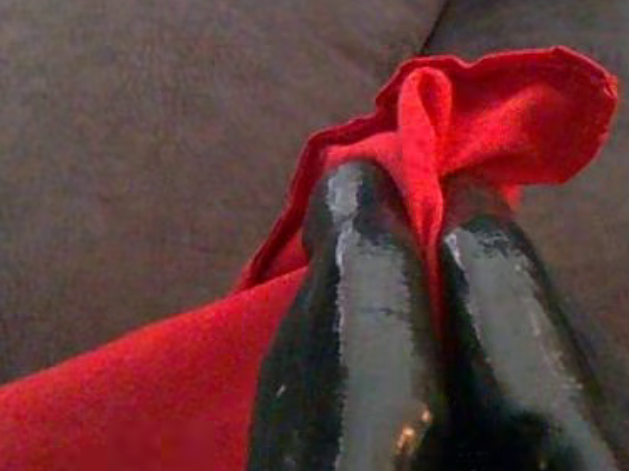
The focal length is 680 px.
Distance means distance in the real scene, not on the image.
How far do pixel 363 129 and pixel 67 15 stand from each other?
0.214 meters

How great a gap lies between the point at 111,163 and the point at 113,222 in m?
0.022

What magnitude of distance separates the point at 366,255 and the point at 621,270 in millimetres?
231

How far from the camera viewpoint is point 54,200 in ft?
0.750

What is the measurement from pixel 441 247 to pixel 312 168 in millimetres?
36

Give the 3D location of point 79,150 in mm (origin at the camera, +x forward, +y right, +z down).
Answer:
(238, -83, -30)

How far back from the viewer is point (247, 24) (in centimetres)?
30.7

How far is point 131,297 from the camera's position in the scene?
23.2cm

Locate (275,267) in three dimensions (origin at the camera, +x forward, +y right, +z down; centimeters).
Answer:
(11.3, -0.6, 0.5)

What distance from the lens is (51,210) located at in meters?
0.227

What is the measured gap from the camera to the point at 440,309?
0.069m

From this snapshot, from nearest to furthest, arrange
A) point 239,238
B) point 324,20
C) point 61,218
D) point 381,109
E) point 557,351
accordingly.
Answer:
1. point 557,351
2. point 381,109
3. point 61,218
4. point 239,238
5. point 324,20

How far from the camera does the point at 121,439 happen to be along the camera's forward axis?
106mm

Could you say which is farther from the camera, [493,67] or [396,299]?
[493,67]

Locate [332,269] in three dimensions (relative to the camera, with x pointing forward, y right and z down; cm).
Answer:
(6.5, 0.2, 0.3)

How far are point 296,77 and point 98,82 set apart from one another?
9.6cm

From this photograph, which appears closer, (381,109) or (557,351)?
(557,351)

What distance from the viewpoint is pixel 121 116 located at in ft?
0.822

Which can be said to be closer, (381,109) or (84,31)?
(381,109)

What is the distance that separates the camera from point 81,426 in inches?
4.27

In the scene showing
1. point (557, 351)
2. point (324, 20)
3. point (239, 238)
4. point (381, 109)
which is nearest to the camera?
point (557, 351)

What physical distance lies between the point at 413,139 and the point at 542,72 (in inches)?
1.04

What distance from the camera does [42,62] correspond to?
0.251 meters
